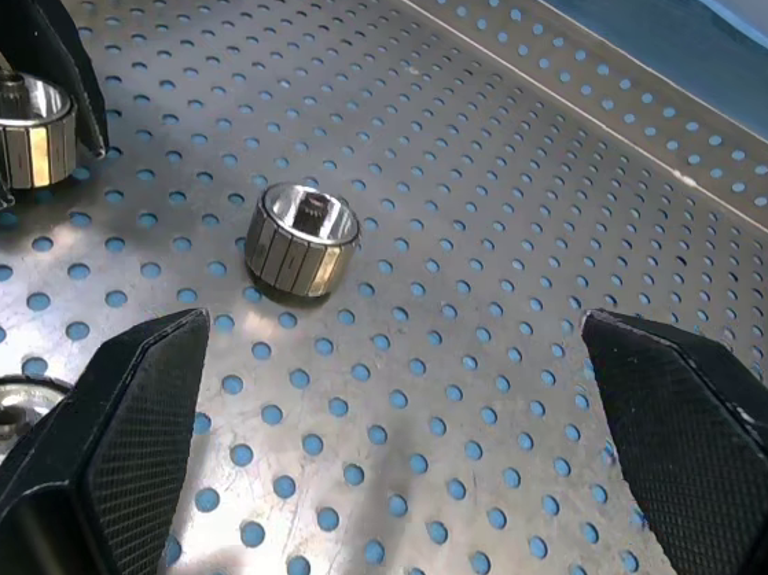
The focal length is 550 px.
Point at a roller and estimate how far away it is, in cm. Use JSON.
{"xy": [301, 238], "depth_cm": 16.8}
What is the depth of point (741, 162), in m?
0.311
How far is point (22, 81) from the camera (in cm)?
16.6
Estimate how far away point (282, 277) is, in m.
0.176
